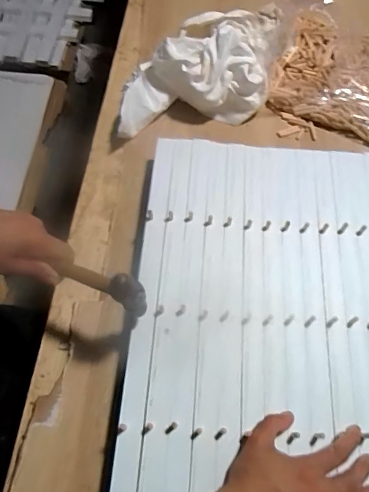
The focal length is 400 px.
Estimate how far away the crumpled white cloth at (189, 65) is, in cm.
63.9
